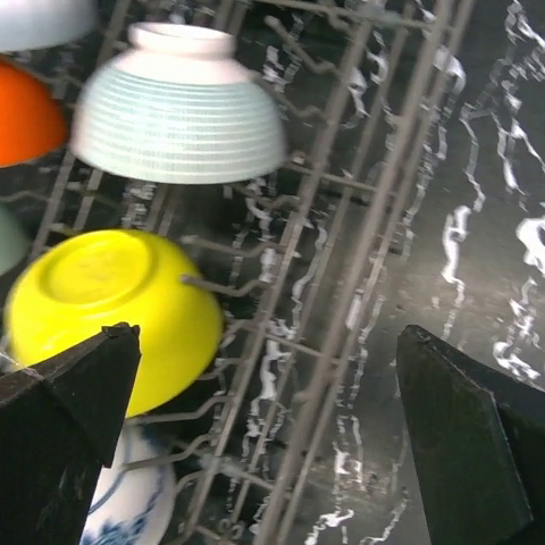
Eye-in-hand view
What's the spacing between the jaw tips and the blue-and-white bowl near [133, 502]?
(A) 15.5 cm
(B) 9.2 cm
A

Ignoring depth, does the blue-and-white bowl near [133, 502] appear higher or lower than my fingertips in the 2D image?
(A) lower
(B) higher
A

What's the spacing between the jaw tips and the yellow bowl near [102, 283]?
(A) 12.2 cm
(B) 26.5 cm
A

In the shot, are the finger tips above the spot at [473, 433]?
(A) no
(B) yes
B

